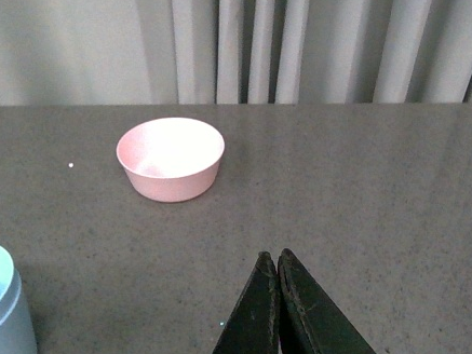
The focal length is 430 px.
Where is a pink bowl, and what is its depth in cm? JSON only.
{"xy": [169, 155], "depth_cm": 53.0}
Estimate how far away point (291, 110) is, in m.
0.648
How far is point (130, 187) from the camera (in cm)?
49.1
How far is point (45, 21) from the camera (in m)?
0.585
